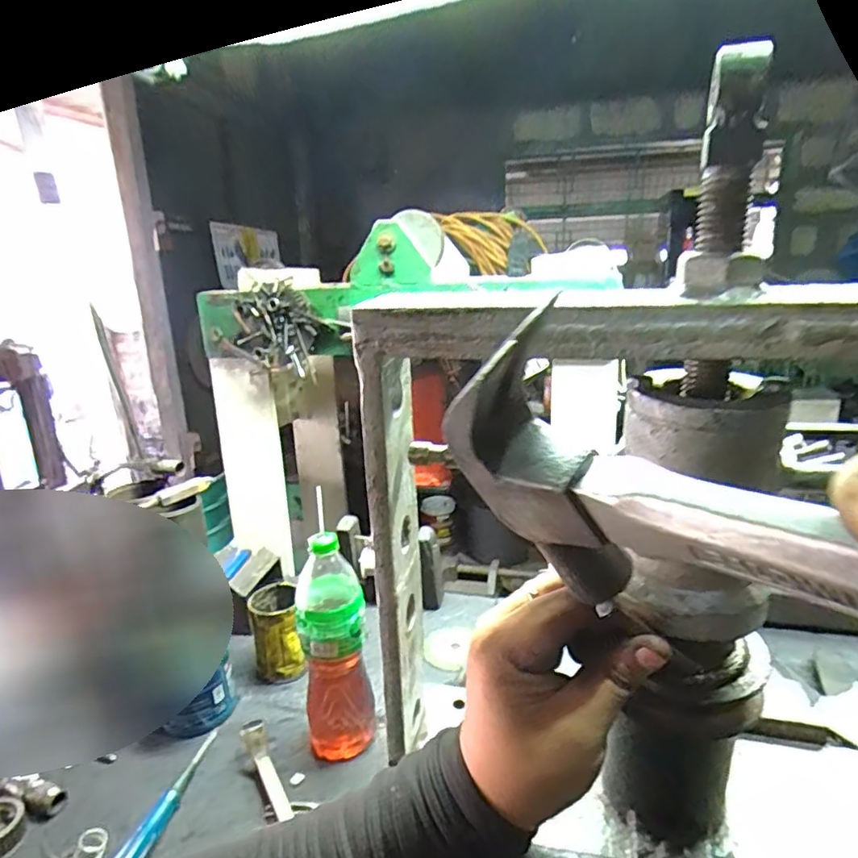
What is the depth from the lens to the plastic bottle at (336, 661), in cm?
65.2
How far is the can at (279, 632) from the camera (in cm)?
80.2
